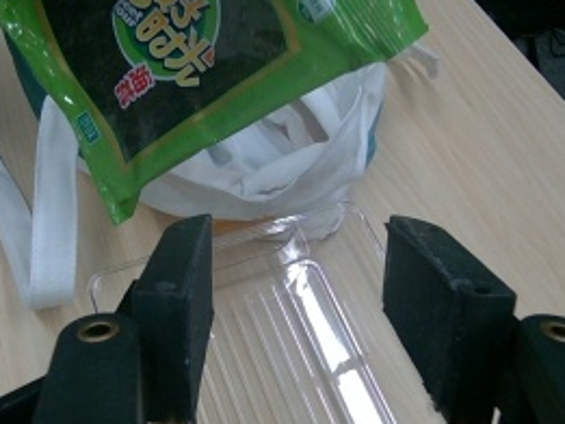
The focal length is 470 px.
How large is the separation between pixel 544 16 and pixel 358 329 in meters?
1.56

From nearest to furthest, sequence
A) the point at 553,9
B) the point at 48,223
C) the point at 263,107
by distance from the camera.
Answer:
the point at 263,107, the point at 48,223, the point at 553,9

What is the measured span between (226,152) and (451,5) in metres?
0.36

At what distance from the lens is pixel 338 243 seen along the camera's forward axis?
0.35 metres

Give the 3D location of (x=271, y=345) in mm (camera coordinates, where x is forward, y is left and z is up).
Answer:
(303, 7, -86)

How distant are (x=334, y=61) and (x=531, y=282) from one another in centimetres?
30.4

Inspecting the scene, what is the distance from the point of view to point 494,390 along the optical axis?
0.251ft

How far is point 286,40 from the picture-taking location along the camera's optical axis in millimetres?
152

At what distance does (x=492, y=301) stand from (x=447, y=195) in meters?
0.35

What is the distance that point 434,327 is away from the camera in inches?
3.18

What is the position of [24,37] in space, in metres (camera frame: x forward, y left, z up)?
(0.197, 0.111, 0.075)

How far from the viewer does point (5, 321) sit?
0.27 m

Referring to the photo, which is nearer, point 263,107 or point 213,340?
point 263,107

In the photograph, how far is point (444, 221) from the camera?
38.5 cm

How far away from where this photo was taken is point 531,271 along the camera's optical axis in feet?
1.24

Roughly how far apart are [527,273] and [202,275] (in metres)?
0.36

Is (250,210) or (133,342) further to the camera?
(250,210)

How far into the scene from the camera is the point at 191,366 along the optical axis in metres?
0.07

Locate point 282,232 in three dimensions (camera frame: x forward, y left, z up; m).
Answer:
(0.336, 0.001, -0.015)

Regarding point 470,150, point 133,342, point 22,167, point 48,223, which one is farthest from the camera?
point 470,150

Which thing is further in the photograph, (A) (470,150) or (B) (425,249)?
(A) (470,150)

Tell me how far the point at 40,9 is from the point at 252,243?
0.20 m

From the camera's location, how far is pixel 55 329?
278 millimetres
